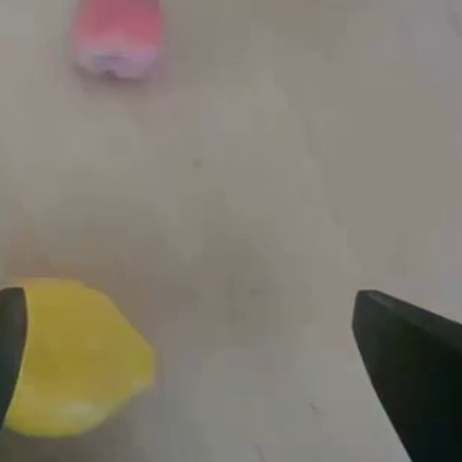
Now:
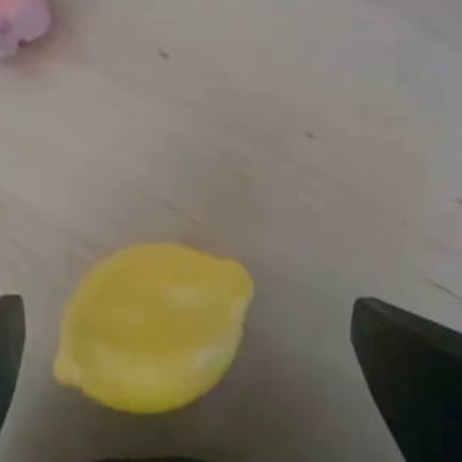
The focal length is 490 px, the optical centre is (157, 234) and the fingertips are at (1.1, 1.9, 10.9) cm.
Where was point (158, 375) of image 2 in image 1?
[43, 403]
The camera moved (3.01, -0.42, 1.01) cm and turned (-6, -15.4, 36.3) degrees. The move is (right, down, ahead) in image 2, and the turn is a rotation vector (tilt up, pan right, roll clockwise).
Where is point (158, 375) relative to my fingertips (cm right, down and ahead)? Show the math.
In image 1: (43, 403)
Lens distortion: small
With the camera's turn undone = (43, 403) rotated by (6, 15.4, -36.3) degrees = (272, 344)
Parallax in x = 272 − 158 = 114 px
Pixels from centre = 272 − 157 = 115 px
Depth = (focal length × move right − pixels from centre × move ahead) ÷ parallax = (490 × 3.01 − 115 × 1.01) ÷ 114 = (1474.9 − 116.15) ÷ 114 = 1358.75 ÷ 114 = 11.9 cm
Right of the camera = (x − centre x) × depth ÷ focal length = (158 − 157) × 11.9 ÷ 490 = 0.0 cm
Down from the camera = (y − centre y) × depth ÷ focal length = (375 − 234) × 11.9 ÷ 490 = 3.4 cm
Offset = (right, down, depth) − fingertips = (0.0, 3.4, 11.9) − (1.1, 1.9, 10.9) = (-1.1, 1.5, 1.0) cm
Between the fingers? maybe
